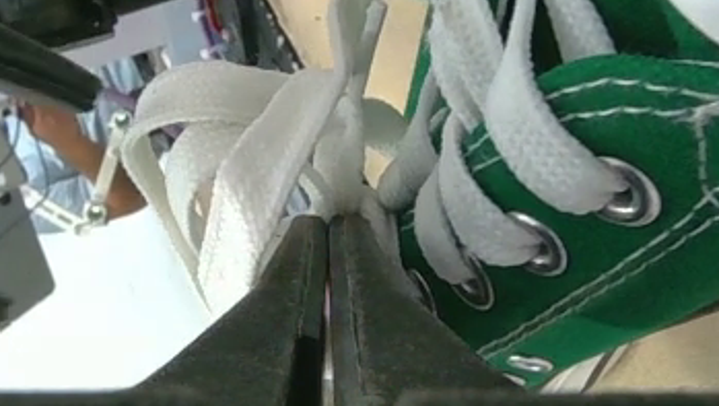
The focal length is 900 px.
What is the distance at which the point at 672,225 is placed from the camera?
9.3 centimetres

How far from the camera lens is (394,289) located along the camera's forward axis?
10.8cm

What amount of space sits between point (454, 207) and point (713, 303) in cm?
3.4

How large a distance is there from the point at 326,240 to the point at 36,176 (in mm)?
1424

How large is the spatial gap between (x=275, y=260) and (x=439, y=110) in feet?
0.11

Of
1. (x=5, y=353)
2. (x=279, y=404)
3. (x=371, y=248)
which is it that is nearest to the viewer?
(x=279, y=404)

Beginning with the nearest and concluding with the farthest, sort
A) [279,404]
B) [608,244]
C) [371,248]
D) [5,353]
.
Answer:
[279,404]
[608,244]
[371,248]
[5,353]

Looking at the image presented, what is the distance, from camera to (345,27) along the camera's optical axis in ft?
0.45

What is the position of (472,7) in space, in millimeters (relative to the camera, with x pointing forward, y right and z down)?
(105, 13, -23)

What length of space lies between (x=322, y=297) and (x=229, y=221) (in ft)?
0.11

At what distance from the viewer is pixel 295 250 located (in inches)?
4.81

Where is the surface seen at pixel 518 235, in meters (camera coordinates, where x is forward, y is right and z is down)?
(0.107, 0.019, 0.004)

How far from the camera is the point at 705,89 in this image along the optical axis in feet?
0.26

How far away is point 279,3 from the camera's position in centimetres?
44.4

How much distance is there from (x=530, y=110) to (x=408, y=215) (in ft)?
0.15

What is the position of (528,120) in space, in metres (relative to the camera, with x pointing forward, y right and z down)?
(0.092, 0.017, -0.009)

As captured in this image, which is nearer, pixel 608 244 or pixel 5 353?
pixel 608 244

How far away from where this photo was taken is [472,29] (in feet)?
0.35

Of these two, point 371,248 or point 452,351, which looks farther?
point 371,248

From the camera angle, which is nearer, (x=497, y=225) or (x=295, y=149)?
(x=497, y=225)

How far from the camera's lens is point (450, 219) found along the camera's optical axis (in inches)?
4.64

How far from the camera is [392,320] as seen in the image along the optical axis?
9.7 cm
